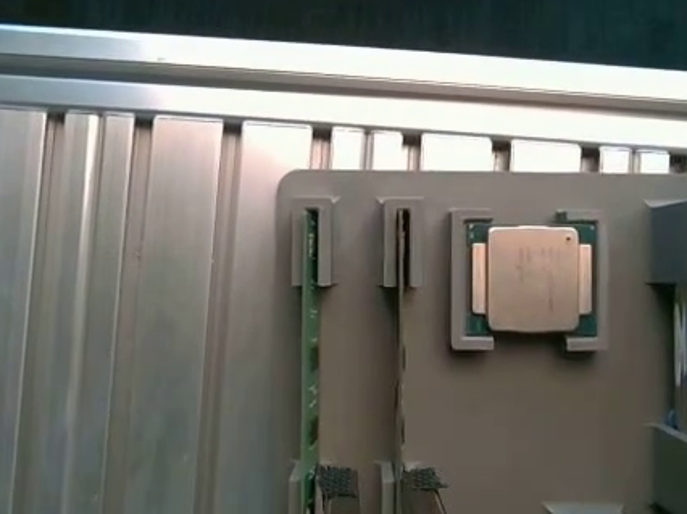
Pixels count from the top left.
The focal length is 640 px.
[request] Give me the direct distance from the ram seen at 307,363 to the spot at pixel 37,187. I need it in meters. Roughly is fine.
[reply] ~0.15 m
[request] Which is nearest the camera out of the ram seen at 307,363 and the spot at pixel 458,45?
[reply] the ram seen at 307,363
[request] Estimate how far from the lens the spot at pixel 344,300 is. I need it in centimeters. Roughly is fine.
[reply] ~27 cm
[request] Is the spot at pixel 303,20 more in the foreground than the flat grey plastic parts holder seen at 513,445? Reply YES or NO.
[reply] NO
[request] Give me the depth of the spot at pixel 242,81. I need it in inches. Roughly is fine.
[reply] ~11 in
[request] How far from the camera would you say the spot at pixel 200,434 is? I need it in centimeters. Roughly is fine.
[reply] ~28 cm
